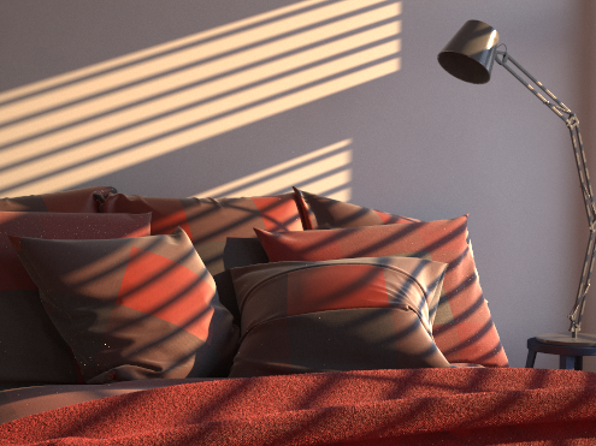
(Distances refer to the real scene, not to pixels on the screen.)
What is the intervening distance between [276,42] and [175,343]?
144cm

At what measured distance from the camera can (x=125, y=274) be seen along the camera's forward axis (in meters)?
2.92

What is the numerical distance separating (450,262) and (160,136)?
1105mm

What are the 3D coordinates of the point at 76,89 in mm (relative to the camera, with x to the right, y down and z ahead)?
(-731, -445, 3633)

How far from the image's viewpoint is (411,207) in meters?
4.07

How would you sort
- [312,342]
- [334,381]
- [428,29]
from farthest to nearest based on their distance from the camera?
[428,29], [312,342], [334,381]

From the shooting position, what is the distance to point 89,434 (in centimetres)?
199

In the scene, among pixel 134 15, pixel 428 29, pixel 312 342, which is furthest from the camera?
pixel 428 29

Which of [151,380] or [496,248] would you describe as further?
[496,248]

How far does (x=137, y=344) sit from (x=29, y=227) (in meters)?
0.53

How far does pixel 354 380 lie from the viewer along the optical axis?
7.27 ft

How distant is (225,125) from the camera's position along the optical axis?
381 centimetres

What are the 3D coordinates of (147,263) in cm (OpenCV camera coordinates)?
(-41, 11, 301)

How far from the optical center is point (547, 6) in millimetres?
4254

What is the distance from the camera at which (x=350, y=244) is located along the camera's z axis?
11.1 ft

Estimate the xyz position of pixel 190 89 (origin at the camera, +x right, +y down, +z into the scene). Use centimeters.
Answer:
(-37, -47, 376)

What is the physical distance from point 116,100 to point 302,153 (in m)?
0.69

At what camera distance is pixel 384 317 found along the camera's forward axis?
2.85 m

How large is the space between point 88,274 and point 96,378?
29 cm

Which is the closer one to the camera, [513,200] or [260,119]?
[260,119]

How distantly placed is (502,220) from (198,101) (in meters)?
1.31

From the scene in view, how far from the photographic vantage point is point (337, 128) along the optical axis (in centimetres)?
396

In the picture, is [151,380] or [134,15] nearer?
[151,380]
